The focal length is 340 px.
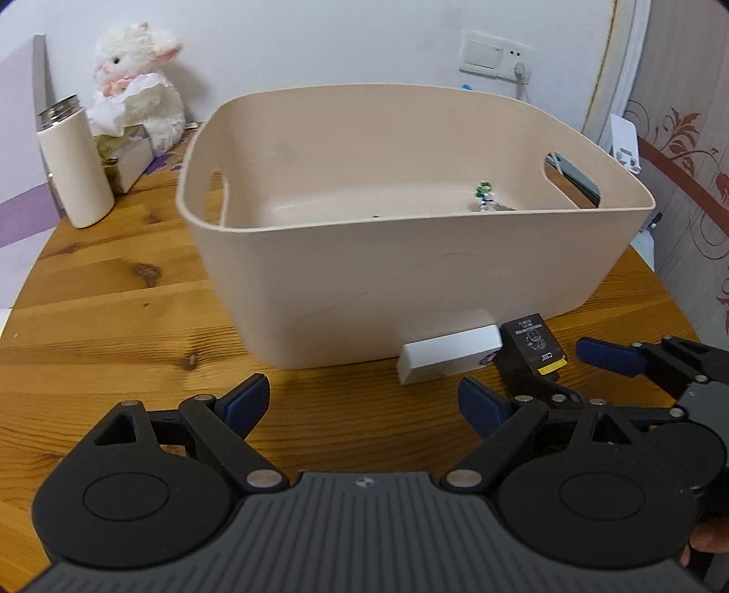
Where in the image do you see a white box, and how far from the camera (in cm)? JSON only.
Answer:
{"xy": [449, 358], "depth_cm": 18.6}

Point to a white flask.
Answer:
[75, 168]

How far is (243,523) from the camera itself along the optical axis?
4.5 centimetres

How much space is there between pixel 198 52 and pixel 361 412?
59.9cm

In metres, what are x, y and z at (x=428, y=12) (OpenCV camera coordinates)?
(0.112, -0.508, 0.442)

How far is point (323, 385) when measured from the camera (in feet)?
0.67

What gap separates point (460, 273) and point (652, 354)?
0.462 feet

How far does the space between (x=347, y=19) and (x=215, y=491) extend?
635mm

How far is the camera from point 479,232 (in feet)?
0.43

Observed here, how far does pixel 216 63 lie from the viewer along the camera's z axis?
1.441 feet

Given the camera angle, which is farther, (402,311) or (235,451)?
(402,311)

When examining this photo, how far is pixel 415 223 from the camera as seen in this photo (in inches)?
4.69

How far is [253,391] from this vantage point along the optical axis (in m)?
0.12

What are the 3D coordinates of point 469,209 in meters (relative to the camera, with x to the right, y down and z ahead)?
(0.107, -0.090, 0.333)

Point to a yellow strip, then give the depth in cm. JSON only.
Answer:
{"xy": [553, 366], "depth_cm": 18.1}

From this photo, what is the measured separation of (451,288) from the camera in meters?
0.16

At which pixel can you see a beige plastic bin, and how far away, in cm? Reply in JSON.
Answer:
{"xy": [410, 283], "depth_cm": 14.7}

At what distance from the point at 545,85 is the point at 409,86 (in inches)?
22.25

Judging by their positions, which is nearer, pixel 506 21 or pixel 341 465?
pixel 341 465

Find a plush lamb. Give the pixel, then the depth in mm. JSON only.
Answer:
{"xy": [136, 86], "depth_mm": 328}

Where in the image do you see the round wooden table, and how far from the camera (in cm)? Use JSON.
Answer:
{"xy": [114, 310], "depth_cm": 22.7}

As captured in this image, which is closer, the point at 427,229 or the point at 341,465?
the point at 427,229

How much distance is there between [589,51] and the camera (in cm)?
50.9
